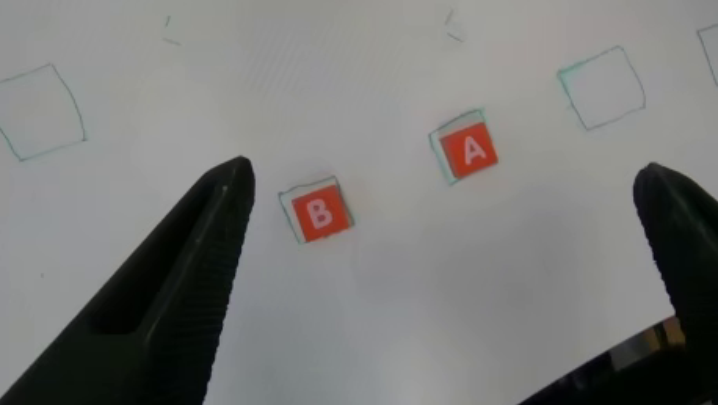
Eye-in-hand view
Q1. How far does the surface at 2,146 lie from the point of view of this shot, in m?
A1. Its depth is about 0.324 metres.

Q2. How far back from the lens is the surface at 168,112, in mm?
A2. About 332 millimetres.

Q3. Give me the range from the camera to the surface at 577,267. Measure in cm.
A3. Maybe 36.4 centimetres.

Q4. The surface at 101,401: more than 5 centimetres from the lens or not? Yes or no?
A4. Yes.

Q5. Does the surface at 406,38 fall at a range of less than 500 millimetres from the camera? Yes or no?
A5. Yes.

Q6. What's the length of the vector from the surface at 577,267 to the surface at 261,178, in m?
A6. The distance is about 0.236 metres.

